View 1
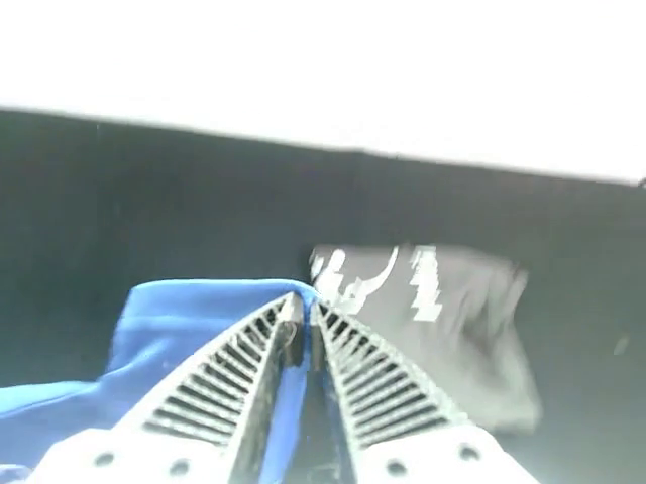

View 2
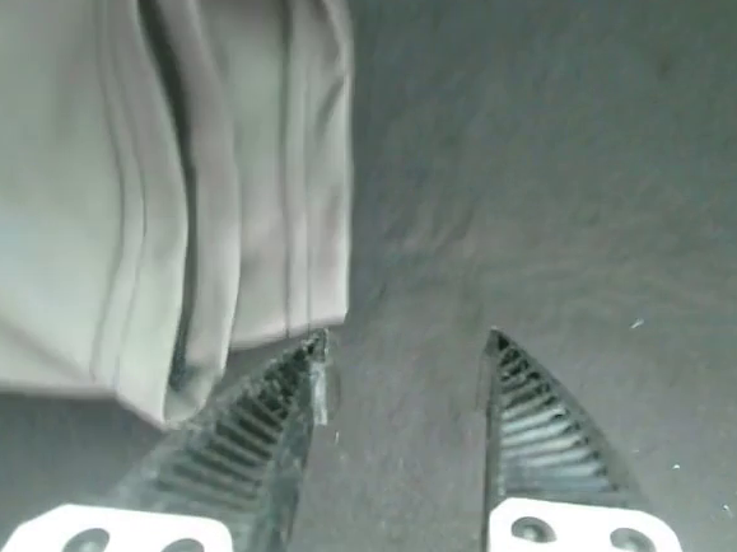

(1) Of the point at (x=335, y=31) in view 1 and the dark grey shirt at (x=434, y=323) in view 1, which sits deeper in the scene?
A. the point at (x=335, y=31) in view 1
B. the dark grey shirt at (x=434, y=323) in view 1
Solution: A.
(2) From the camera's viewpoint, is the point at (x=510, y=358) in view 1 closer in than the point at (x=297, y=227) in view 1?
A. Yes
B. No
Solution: A.
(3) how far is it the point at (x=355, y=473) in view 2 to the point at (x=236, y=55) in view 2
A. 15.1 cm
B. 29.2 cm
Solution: A.
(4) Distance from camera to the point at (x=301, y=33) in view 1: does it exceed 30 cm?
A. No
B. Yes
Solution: B.
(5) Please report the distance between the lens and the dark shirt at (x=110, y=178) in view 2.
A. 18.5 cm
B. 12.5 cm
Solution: A.
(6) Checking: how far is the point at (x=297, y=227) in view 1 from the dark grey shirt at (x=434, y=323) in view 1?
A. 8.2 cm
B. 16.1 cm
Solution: B.
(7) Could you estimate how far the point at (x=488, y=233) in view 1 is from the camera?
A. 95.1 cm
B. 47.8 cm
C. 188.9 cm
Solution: B.
